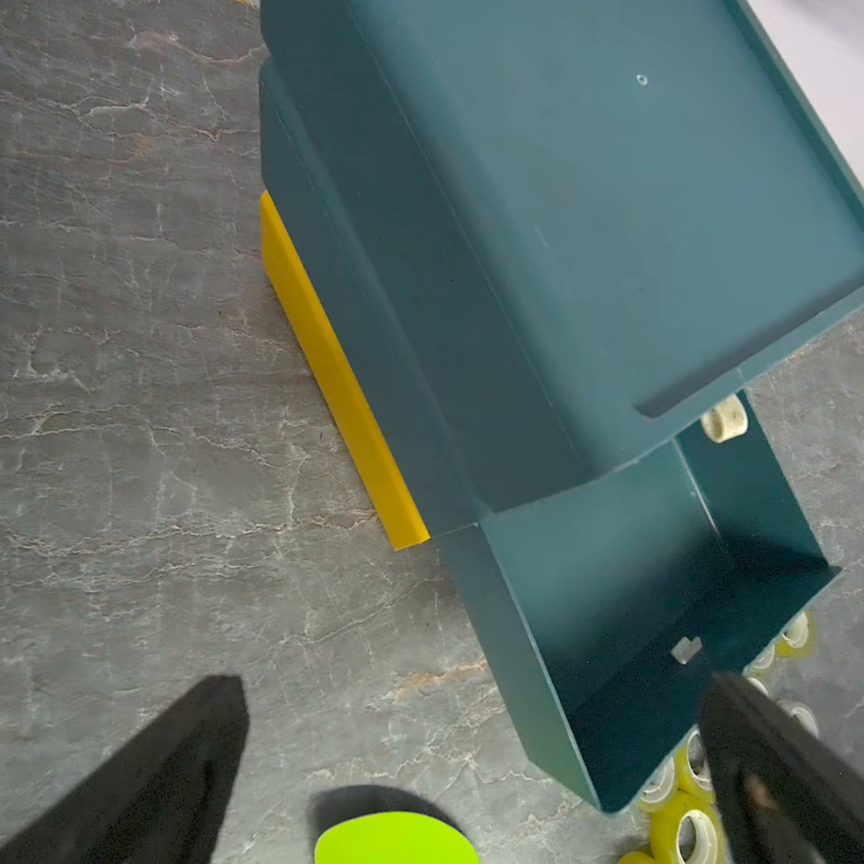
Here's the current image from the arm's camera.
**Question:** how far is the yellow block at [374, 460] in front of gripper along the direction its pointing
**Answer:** 6.6 in

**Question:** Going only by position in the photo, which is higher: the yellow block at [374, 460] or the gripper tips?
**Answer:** The yellow block at [374, 460]

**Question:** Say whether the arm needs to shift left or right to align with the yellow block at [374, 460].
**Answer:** Left

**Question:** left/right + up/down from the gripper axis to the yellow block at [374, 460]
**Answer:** 2.0 in left, 1.9 in down

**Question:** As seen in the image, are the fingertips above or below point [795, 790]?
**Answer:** Above

